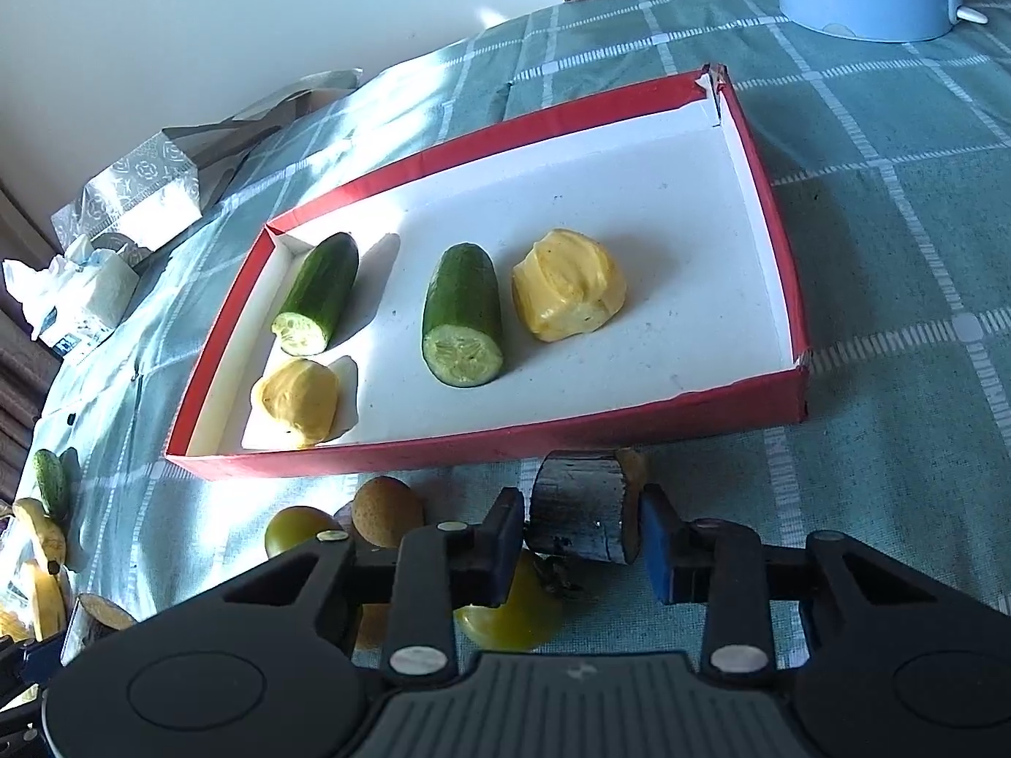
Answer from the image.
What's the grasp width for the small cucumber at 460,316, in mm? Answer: 32 millimetres.
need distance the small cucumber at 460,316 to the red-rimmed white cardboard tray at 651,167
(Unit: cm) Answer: 13.3 centimetres.
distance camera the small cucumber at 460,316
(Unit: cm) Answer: 21.0 centimetres.
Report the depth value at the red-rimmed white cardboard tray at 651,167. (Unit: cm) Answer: 27.0 centimetres.
